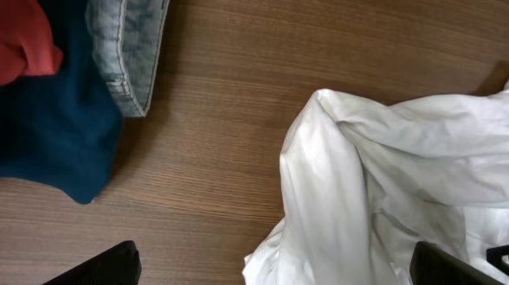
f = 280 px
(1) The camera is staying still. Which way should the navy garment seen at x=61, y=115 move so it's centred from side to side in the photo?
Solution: right
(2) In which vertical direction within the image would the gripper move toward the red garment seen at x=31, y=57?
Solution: up
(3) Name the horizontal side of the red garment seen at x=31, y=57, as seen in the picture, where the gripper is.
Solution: right
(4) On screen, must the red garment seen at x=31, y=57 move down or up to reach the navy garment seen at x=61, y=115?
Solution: down
